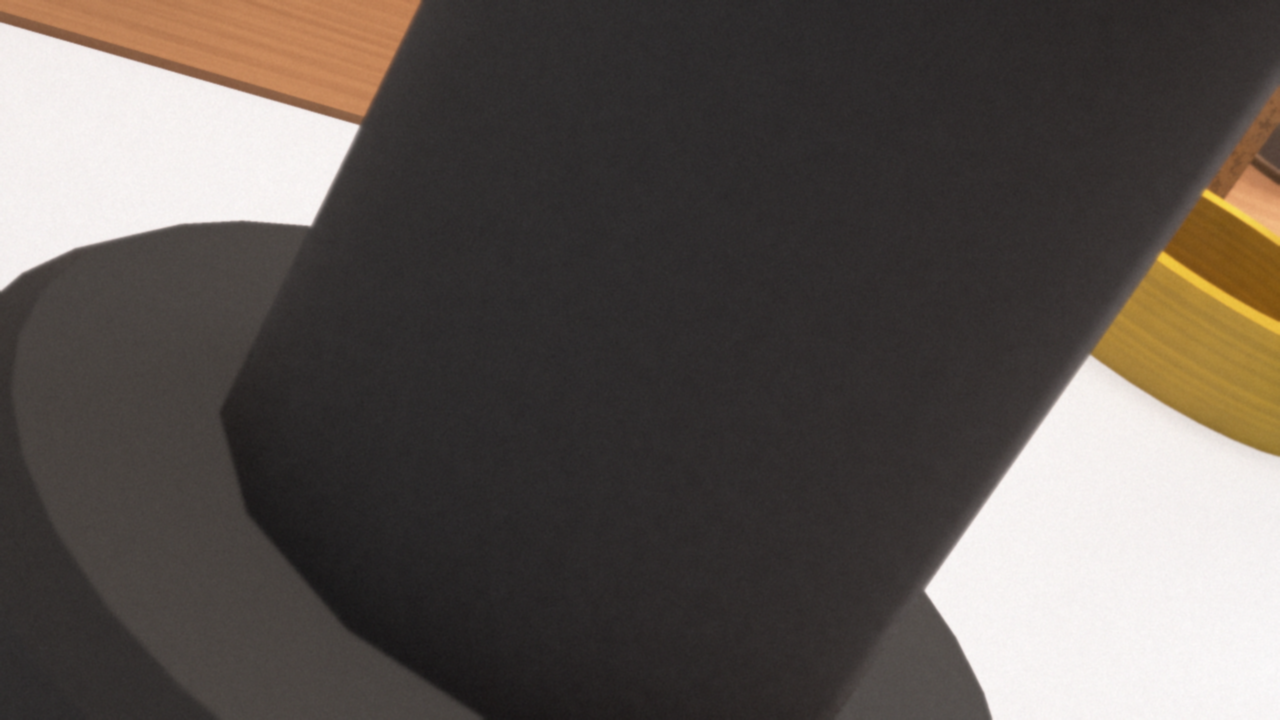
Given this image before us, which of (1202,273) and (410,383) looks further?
(1202,273)

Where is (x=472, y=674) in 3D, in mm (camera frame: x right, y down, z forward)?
(-12, 22, 141)

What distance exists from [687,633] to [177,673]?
35 mm

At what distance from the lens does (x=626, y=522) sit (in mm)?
134

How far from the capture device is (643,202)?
12.7 centimetres

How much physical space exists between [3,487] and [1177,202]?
0.084 metres

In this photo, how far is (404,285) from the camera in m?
0.138

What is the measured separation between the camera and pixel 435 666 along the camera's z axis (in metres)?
0.142

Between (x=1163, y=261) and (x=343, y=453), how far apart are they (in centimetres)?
28.4

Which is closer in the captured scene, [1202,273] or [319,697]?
[319,697]

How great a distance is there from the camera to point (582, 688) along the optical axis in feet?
0.463

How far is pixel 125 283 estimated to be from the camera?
0.552ft

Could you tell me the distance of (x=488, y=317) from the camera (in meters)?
0.133

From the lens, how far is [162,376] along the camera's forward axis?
159 mm

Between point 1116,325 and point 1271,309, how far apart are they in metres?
0.083

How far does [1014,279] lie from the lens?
5.11 inches

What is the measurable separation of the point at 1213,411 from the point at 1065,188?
0.946 feet

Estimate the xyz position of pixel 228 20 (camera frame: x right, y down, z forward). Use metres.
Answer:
(-0.068, -0.056, 0.324)

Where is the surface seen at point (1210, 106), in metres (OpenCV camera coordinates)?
(0.037, -0.017, 0.129)
